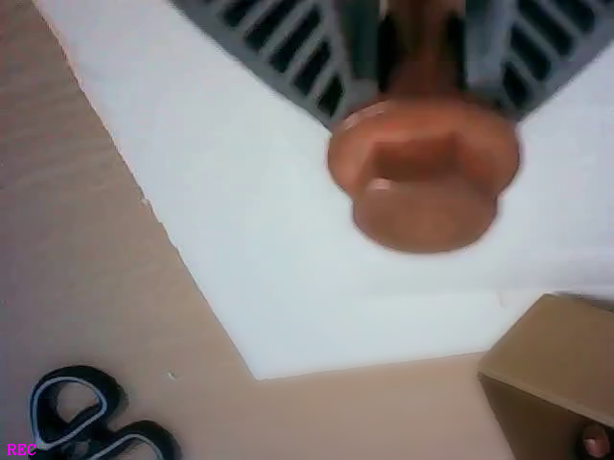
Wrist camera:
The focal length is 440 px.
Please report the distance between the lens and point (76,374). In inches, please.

About 8.9 in.

